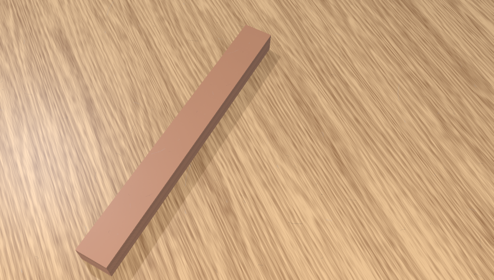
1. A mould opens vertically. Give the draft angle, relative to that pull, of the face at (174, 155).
90 degrees
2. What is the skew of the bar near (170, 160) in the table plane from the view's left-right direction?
62 degrees
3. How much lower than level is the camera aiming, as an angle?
58 degrees
